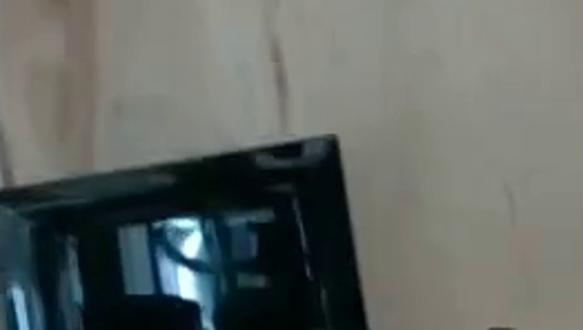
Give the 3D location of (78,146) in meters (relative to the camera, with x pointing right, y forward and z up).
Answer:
(-0.041, 0.147, 0.003)

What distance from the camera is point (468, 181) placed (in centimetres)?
14.2

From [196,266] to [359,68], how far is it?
5.1 centimetres

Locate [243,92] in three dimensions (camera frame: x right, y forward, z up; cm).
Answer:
(-0.9, 14.7, 1.4)

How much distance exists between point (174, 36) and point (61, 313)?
0.06 m

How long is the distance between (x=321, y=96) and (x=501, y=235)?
0.04 m

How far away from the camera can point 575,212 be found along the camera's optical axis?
0.461 feet

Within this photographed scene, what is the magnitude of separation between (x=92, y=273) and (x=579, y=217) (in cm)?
9.4

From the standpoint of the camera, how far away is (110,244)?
0.13 meters

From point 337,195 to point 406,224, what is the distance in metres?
0.02

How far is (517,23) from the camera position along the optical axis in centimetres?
14.6

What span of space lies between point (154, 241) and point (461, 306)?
0.06 m

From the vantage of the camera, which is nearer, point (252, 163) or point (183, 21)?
point (252, 163)

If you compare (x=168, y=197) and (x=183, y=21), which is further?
(x=183, y=21)

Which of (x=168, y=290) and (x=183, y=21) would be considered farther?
(x=183, y=21)

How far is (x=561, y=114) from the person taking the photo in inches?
5.63

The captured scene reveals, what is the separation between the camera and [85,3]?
0.495 ft

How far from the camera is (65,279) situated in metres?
0.13

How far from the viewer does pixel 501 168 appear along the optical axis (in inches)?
5.60

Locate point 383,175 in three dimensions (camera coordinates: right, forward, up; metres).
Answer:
(0.019, 0.143, -0.002)

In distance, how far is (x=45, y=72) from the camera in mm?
150
